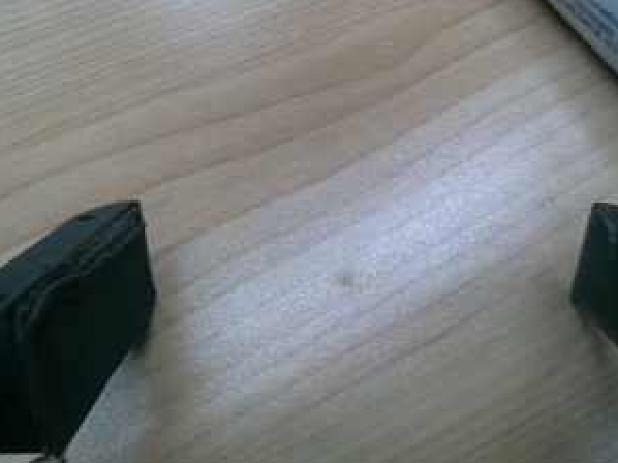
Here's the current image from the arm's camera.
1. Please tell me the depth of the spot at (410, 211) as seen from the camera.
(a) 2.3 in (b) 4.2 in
(b)
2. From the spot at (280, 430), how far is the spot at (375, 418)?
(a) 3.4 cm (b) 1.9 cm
(b)
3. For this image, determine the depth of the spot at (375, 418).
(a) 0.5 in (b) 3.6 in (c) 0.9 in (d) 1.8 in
(b)
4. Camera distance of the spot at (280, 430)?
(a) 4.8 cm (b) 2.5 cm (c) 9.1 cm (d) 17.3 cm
(c)
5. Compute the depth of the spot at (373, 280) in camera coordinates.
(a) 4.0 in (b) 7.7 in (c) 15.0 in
(a)
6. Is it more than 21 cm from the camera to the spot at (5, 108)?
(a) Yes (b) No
(b)
